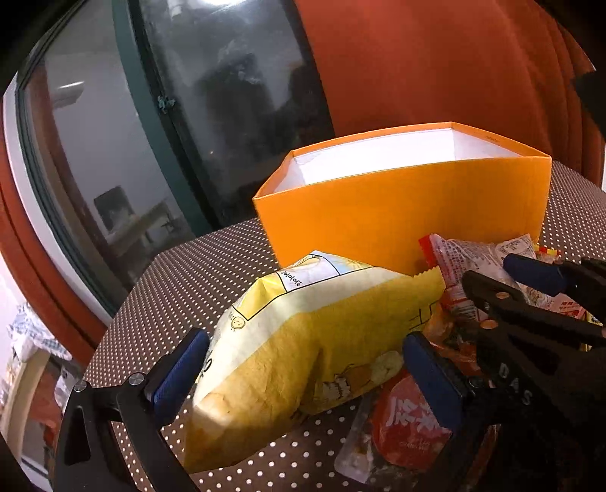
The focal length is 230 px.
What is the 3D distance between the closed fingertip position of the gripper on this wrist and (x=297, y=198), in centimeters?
10.2

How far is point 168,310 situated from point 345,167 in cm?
36.2

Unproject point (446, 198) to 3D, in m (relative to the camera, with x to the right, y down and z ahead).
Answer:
(0.119, -0.055, 0.169)

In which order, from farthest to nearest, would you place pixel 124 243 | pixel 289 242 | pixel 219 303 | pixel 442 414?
pixel 124 243, pixel 219 303, pixel 289 242, pixel 442 414

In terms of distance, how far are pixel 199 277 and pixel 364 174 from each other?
0.29 m

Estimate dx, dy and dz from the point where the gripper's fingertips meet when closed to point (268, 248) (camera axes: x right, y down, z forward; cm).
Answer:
(-5.6, -5.7, 21.6)

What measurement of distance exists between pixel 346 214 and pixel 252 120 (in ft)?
1.73

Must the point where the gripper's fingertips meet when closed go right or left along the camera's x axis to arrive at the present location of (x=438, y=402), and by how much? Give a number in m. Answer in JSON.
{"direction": "right", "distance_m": 0.048}

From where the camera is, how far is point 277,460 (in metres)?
0.12

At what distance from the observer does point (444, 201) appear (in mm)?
171

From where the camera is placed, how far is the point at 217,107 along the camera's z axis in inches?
20.00

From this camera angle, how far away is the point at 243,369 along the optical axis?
0.09 meters

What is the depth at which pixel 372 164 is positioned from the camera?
1.199 ft

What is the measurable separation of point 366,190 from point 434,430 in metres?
0.17

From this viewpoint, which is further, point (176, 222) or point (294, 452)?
point (176, 222)

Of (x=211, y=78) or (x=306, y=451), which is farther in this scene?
(x=211, y=78)

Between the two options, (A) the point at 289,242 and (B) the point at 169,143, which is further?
(B) the point at 169,143

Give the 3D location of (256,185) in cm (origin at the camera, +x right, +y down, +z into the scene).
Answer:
(-14.6, -23.0, 66.0)

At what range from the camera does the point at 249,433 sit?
0.247 feet

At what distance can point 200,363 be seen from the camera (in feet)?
0.29

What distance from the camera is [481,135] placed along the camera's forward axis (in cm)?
22.1

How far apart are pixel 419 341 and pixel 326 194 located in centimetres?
13.0

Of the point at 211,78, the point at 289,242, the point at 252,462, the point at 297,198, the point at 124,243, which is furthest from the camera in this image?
the point at 124,243

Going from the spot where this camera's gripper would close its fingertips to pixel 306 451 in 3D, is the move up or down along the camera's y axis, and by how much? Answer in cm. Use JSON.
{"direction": "down", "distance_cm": 9.0}

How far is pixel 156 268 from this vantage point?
0.45 meters

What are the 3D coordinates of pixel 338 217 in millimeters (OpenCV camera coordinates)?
(26, -38, 190)

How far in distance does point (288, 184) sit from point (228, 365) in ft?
0.78
